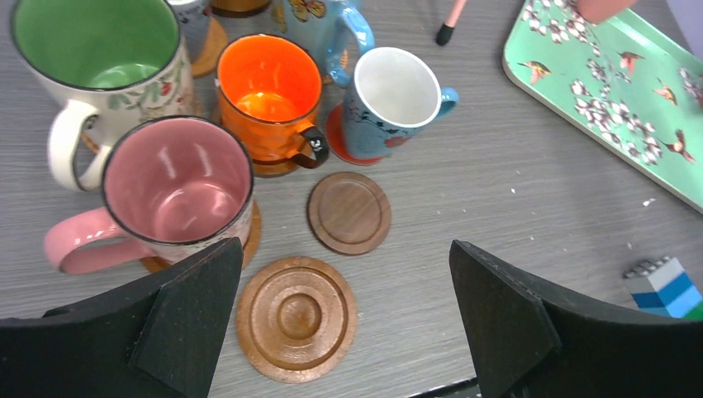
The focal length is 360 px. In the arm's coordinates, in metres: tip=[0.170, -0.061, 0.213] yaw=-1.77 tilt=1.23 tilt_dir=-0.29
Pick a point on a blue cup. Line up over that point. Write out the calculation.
Blue cup: at (396, 99)
Going straight down, the gripper lands at: (289, 290)
Error right in the image ≈ 0.088 m
Error up in the image ≈ 0.182 m
Image right, in the arm's axes = (cos(yaw), sin(yaw)) = (cos(-1.77), sin(-1.77)) = (-0.198, -0.980)
Image up, in the arm's axes = (-sin(yaw), cos(yaw)) = (0.980, -0.198)
Move = error right × image right + error up × image up = 0.088 × (-0.198, -0.980) + 0.182 × (0.980, -0.198) = (0.161, -0.122) m
New position = tip + move = (0.170, -0.061) + (0.161, -0.122) = (0.331, -0.183) m
Length of the move = √(0.161² + (-0.122)²) = 0.202 m
Lined up before the move (within 0.02 m)? 0.202 ≥ 0.02, so no
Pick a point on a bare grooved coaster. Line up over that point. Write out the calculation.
Bare grooved coaster: at (347, 203)
Going straight down, the gripper lands at: (289, 290)
Error right in the image ≈ 0.055 m
Error up in the image ≈ 0.091 m
Image right, in the arm's axes = (cos(yaw), sin(yaw)) = (cos(-1.77), sin(-1.77)) = (-0.198, -0.980)
Image up, in the arm's axes = (-sin(yaw), cos(yaw)) = (0.980, -0.198)
Move = error right × image right + error up × image up = 0.055 × (-0.198, -0.980) + 0.091 × (0.980, -0.198) = (0.078, -0.072) m
New position = tip + move = (0.170, -0.061) + (0.078, -0.072) = (0.248, -0.133) m
Length of the move = √(0.078² + (-0.072)²) = 0.106 m
Lined up before the move (within 0.02 m)? 0.106 ≥ 0.02, so no
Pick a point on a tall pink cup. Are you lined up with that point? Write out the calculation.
Tall pink cup: at (176, 188)
Going straight down, the gripper lands at: (289, 290)
Error right in the image ≈ -0.104 m
Error up in the image ≈ 0.079 m
Image right, in the arm's axes = (cos(yaw), sin(yaw)) = (cos(-1.77), sin(-1.77)) = (-0.198, -0.980)
Image up, in the arm's axes = (-sin(yaw), cos(yaw)) = (0.980, -0.198)
Move = error right × image right + error up × image up = -0.104 × (-0.198, -0.980) + 0.079 × (0.980, -0.198) = (0.098, 0.086) m
New position = tip + move = (0.170, -0.061) + (0.098, 0.086) = (0.268, 0.025) m
Length of the move = √(0.098² + 0.086²) = 0.130 m
Lined up (within 0.02 m)? 0.130 ≥ 0.02, so no
